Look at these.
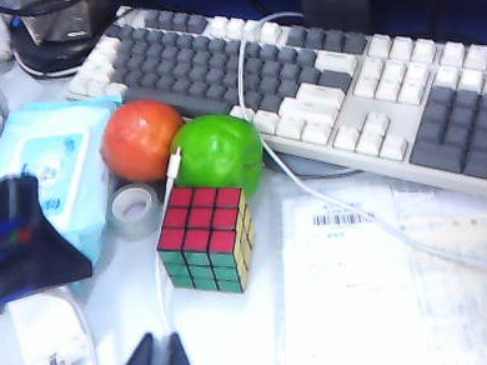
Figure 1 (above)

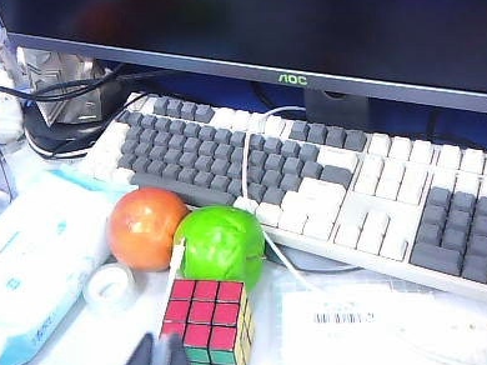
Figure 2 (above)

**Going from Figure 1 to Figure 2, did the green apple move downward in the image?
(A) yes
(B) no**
(A)

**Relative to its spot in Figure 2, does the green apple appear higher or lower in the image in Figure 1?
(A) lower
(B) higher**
(B)

